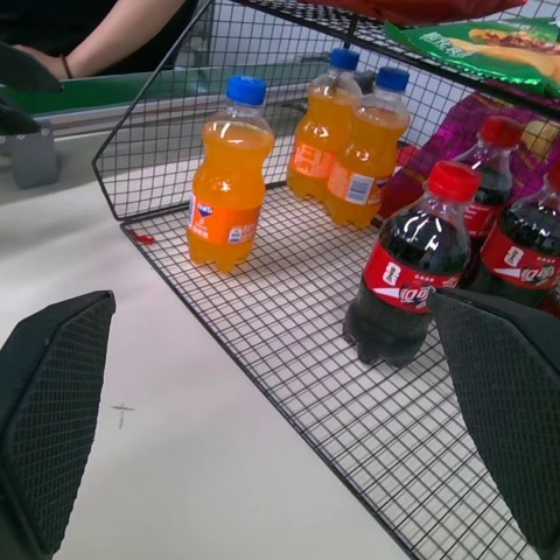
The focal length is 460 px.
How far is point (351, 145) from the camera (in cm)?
45.1
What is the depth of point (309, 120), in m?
0.49
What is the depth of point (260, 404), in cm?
31.4
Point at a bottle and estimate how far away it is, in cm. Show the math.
Position in the image: (229, 189)
Edges: (215, 265), (249, 77)
Size in pixels = sqrt((249 - 215)^2 + (265 - 77)^2) = 191 px
Physical size: about 15.4 cm
Distance = focal length * physical size / size in pixels = 460 * 15.4 / 191 = 37.1 cm
